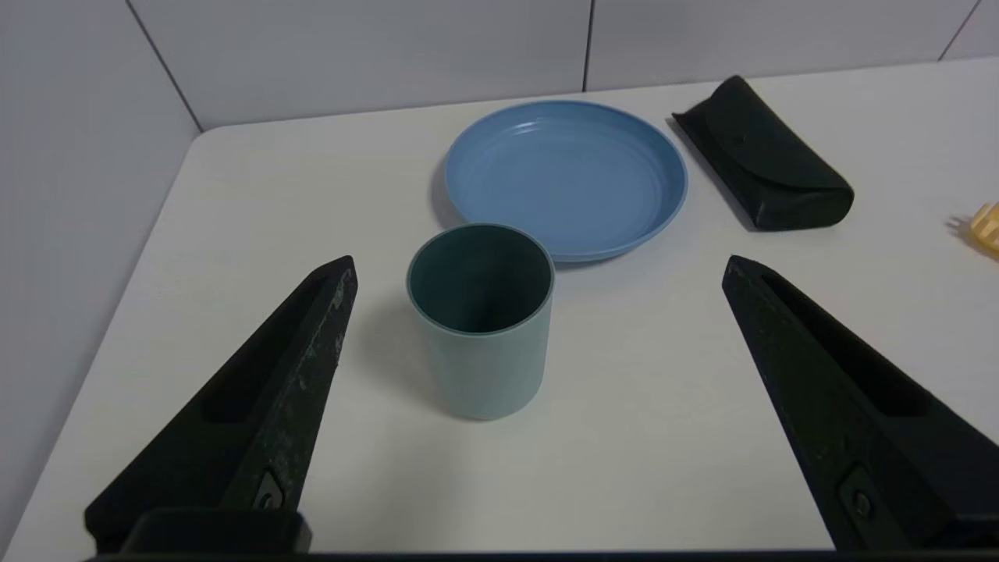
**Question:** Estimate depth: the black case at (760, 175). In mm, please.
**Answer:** Roughly 393 mm.

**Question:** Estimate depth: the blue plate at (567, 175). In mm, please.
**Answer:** Roughly 443 mm.

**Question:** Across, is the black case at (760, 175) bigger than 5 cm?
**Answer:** Yes.

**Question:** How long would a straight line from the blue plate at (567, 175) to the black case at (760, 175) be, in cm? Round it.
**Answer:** Roughly 15 cm.

